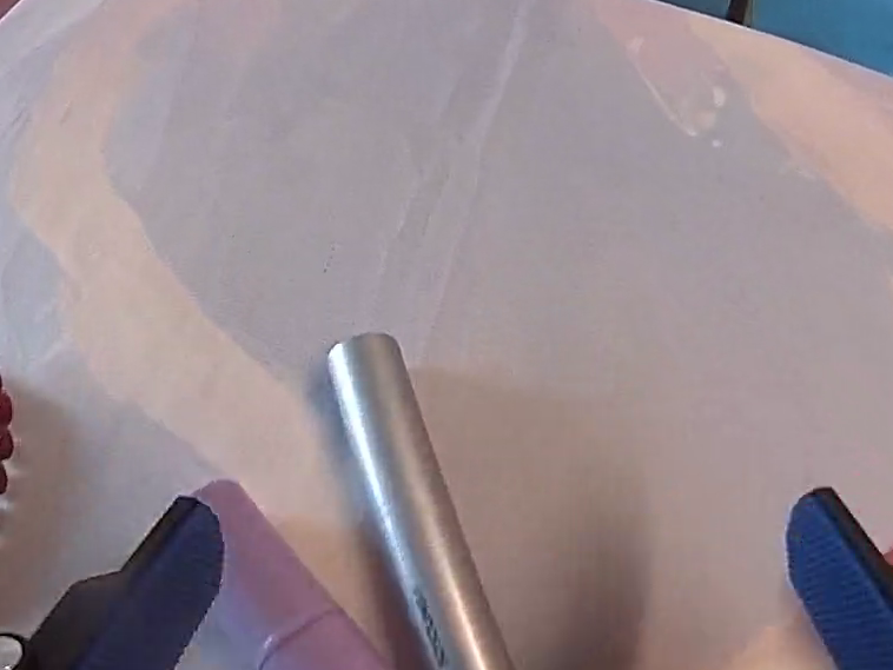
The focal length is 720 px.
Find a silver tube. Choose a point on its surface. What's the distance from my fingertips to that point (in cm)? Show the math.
Where the fingertips would meet: at (515, 497), depth ~ 12.9 cm
Silver tube: at (399, 473), depth ~ 14.5 cm
Ahead = object depth - fingertip depth = 14.5 - 12.9 = 1.6 cm
Right of the fingertips ~ -2.4 cm
Down from the fingertips ~ 0.0 cm
Straight-line distance = sqrt(ahead**2 + right**2 + down**2) = sqrt(1.6**2 + (-2.4)**2 + 0.0**2) = 2.9 cm
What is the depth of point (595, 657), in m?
0.139
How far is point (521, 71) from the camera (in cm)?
22.8
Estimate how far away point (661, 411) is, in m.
0.168
